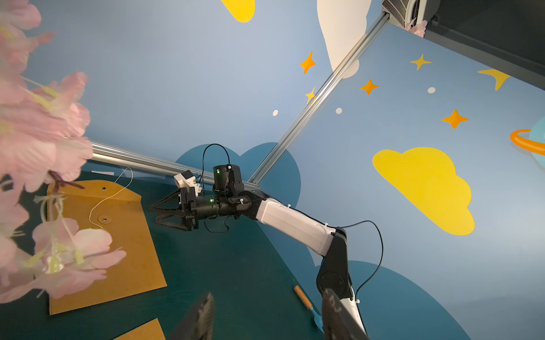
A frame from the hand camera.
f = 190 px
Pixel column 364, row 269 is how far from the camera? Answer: It's 67.9 cm away.
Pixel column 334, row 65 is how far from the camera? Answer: It's 81.1 cm away.
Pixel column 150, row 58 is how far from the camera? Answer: It's 42.8 cm away.
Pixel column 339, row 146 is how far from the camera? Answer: It's 80.0 cm away.
